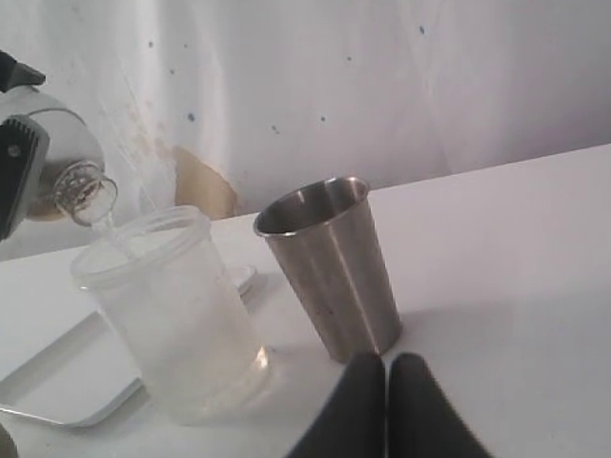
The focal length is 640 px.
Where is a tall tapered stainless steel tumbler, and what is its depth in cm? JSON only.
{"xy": [332, 268], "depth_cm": 43.6}
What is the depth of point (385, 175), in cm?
84.9
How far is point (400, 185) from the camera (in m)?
0.807
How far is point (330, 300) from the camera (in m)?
0.453
